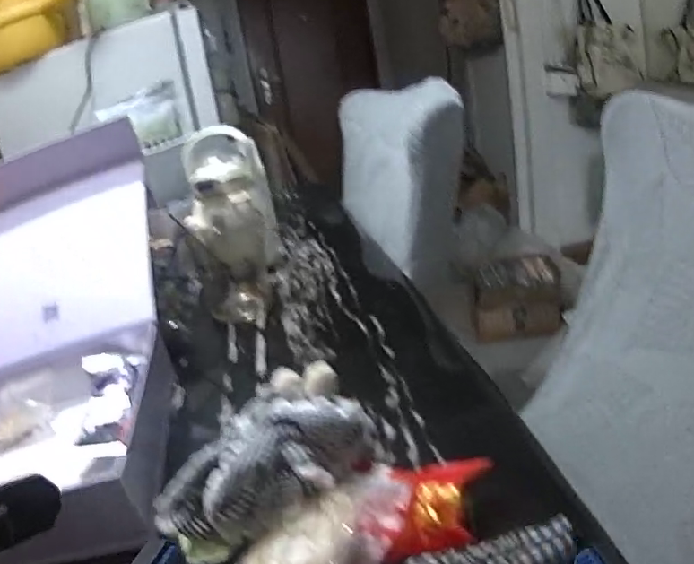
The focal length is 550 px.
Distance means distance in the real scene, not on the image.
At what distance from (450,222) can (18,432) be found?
1.910ft

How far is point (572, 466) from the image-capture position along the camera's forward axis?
0.56 metres

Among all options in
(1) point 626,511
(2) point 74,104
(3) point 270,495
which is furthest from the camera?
(2) point 74,104

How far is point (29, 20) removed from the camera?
0.96 meters

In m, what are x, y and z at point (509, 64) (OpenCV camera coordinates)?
(0.591, -0.850, 1.923)

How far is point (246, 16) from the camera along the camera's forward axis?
3659 mm

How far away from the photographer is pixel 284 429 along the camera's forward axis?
30.8 centimetres

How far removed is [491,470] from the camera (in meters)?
0.33

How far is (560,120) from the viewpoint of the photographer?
6.553 ft

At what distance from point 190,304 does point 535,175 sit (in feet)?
5.67

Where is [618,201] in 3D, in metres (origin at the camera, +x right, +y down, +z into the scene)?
(0.303, -0.103, 0.571)

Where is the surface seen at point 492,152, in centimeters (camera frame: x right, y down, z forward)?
(65.2, -61.0, 243.4)

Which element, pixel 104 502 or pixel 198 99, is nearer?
pixel 104 502

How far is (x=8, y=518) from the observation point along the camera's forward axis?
12.6cm

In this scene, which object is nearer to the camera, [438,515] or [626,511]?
[438,515]

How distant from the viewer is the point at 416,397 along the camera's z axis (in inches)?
16.32

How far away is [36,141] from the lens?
1.08 m

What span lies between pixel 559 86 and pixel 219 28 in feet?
8.72

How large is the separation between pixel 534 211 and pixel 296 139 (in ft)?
7.73

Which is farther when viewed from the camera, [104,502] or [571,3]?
[571,3]

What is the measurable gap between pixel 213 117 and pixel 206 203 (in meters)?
0.58

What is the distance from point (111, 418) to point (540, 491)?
12.73 inches

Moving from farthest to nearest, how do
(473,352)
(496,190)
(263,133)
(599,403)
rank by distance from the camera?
(496,190) > (473,352) > (263,133) > (599,403)
